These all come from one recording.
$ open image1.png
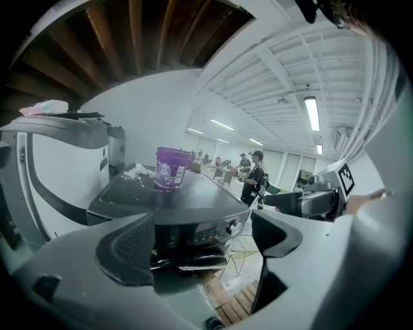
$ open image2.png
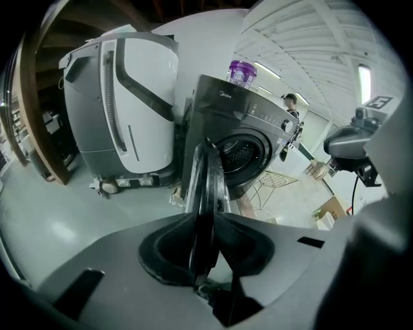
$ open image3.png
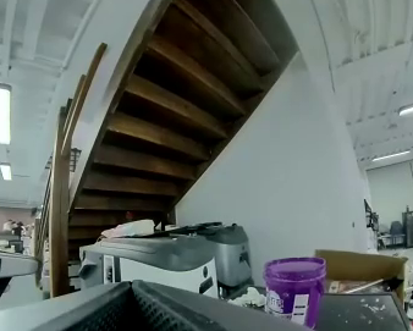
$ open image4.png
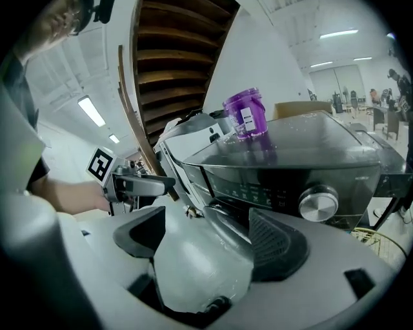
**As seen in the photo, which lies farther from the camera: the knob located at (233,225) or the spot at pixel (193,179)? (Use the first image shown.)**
Farther: the spot at pixel (193,179)

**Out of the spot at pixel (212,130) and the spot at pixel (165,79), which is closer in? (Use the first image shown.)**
That would be the spot at pixel (165,79).

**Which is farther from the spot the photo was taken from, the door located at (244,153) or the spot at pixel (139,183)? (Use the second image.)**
The spot at pixel (139,183) is more distant.

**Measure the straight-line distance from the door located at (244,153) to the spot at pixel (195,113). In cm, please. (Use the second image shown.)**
Around 40.0 cm, point to point.

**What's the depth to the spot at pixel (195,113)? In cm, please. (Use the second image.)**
It's roughly 35.3 cm from the lens.

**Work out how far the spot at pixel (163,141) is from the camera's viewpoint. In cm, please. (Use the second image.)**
Close to 57.3 cm.

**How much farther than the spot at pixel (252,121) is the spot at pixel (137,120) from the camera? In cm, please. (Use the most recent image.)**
By about 103.3 cm.

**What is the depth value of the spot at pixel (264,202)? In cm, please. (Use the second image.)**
Approximately 128.5 cm.

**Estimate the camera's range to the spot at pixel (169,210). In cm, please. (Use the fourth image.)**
Depth: 155.0 cm.

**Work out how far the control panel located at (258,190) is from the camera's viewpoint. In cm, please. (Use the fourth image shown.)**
Roughly 17.5 cm from the viewpoint.

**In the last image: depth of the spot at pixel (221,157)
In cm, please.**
28.3 cm, roughly.

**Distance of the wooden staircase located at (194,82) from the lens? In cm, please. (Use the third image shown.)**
131.2 cm or so.

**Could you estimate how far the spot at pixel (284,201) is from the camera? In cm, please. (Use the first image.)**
Maybe 17.9 cm.

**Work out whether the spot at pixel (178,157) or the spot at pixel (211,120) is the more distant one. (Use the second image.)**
I'd go with the spot at pixel (178,157).

